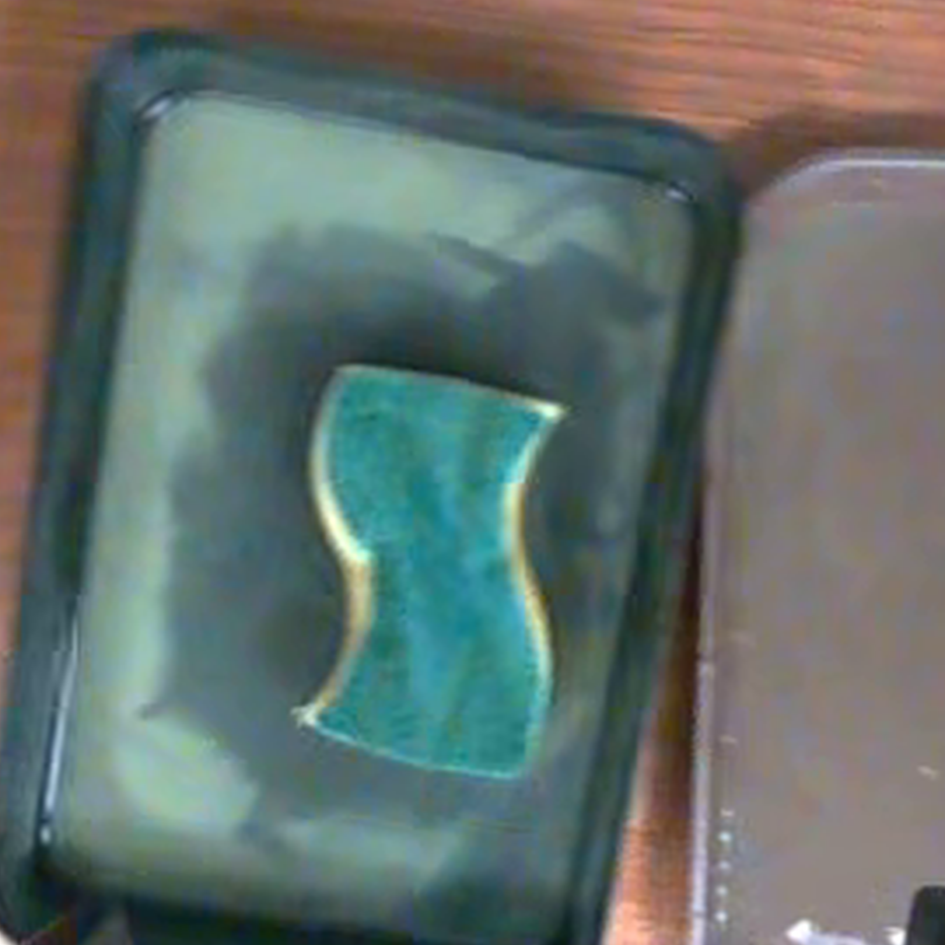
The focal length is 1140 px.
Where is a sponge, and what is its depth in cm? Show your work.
Pixel: (428, 442)
Edge pixels: (422, 765), (438, 381)
Size in the image = √((438 - 422)² + (765 - 381)²) = 384 px
Physical size ≈ 11.6 cm
Depth = focal length × physical size / size in the image = 1140 × 11.6 / 384 = 34.4 cm
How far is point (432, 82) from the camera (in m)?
0.35
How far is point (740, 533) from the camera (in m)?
0.37
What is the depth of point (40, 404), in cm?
34.8
